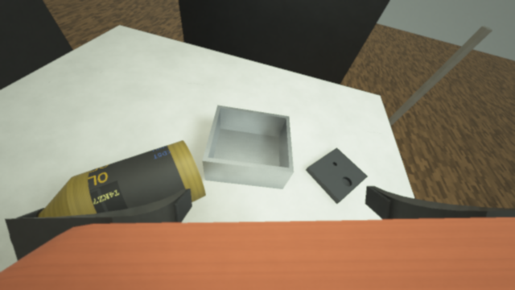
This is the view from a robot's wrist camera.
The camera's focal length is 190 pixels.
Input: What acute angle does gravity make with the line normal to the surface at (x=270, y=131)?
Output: Roughly 88 degrees.
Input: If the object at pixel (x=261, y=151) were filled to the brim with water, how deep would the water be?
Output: Roughly 0.038 metres.
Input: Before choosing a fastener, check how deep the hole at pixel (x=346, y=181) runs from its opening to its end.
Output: Roughly 0.005 metres.
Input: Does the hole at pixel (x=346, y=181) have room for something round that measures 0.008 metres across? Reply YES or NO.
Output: YES.
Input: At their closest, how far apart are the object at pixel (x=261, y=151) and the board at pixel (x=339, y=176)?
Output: Roughly 0.032 metres.
